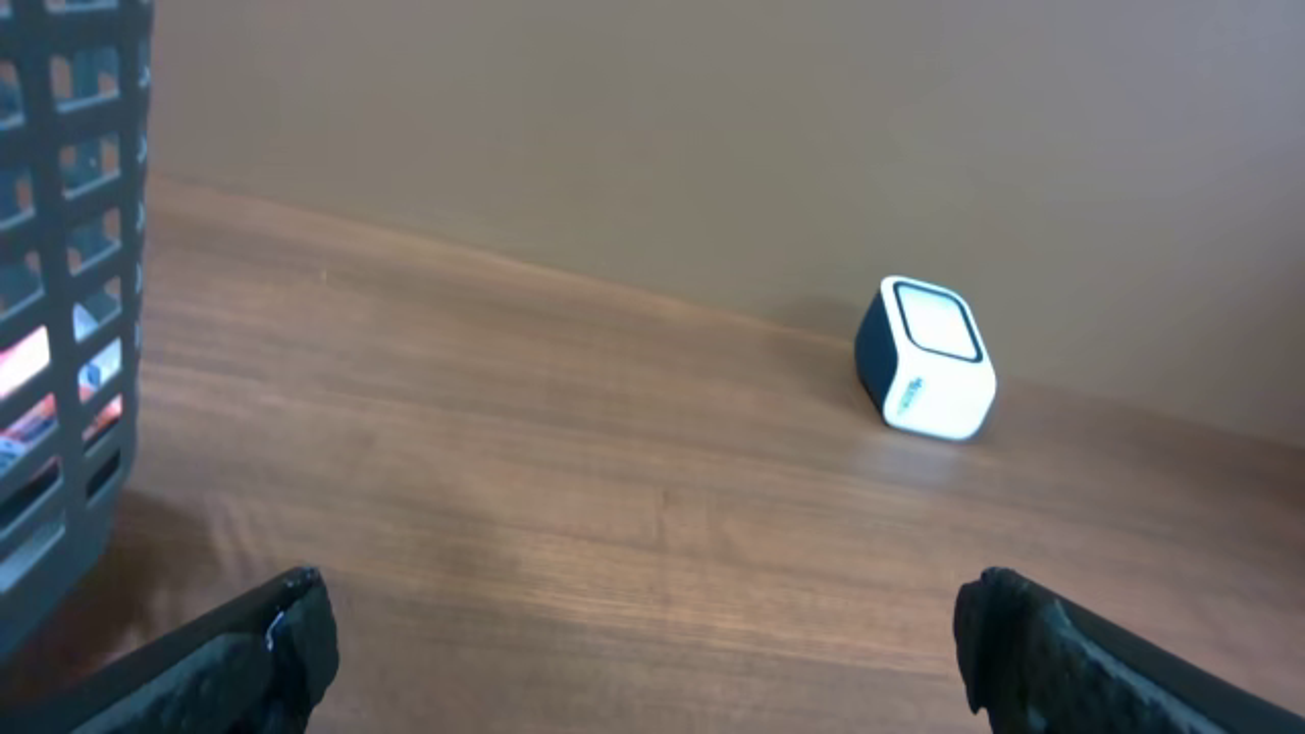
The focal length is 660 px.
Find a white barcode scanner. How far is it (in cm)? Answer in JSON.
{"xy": [926, 374], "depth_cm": 51.2}
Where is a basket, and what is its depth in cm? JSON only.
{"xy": [74, 43], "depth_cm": 15.8}
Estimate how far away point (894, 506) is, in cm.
44.3
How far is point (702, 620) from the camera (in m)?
0.320
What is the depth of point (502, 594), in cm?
30.0
